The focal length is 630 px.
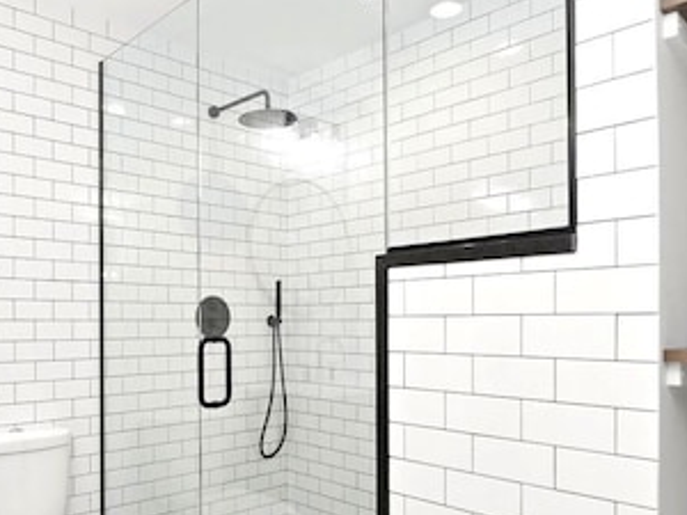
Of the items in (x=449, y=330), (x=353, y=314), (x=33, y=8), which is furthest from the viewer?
(x=33, y=8)

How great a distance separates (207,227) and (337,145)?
25.5 inches

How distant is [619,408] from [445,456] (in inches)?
15.3

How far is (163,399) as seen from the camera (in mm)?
2423

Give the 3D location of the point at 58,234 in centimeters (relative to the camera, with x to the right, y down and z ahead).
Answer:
(-123, -10, 257)

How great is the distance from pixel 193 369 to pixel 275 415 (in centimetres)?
39

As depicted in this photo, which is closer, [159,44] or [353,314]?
[353,314]

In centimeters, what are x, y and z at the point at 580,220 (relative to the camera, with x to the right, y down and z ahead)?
(44, -6, 134)

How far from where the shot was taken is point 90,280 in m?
2.67

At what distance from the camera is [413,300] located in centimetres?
156

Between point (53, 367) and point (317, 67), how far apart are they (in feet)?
5.31

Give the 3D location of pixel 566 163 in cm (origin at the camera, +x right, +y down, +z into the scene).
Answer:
(42, -18, 138)

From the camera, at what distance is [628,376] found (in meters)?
1.25

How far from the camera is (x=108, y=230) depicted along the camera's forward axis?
2669 mm

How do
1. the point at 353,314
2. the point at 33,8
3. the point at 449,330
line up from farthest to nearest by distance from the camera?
1. the point at 33,8
2. the point at 353,314
3. the point at 449,330

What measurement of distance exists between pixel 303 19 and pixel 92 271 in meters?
1.40

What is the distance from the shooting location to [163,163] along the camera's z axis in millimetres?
2486

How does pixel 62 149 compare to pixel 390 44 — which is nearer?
pixel 390 44

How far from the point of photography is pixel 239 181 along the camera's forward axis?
7.39ft

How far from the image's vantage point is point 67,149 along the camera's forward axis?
8.63 ft

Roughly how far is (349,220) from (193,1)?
3.83 ft

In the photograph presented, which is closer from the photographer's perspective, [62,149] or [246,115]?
[246,115]

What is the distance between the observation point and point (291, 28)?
2.10 m
